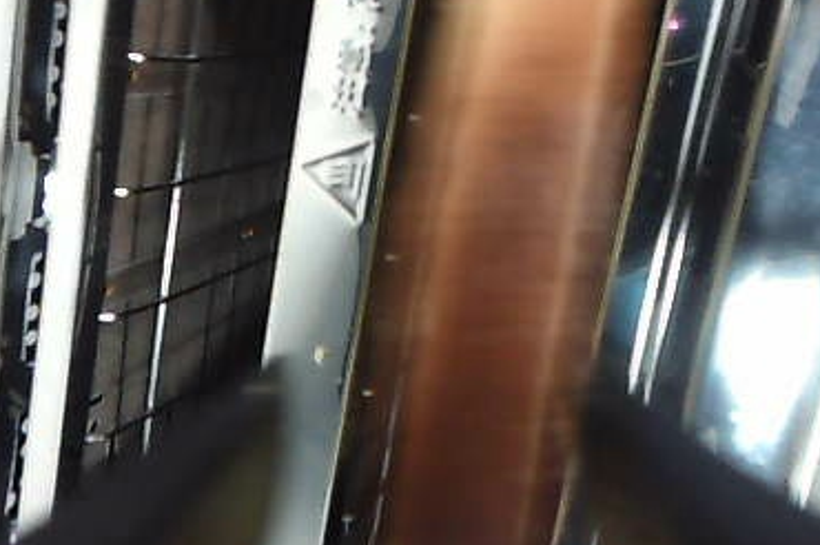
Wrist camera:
Find the offset of the bread at pixel (504, 291) from the fingertip point, expressed in the gripper frame. Measure in cm. Number only. Count left and down and forward as positive. -> (-0.9, -0.9, +1.9)
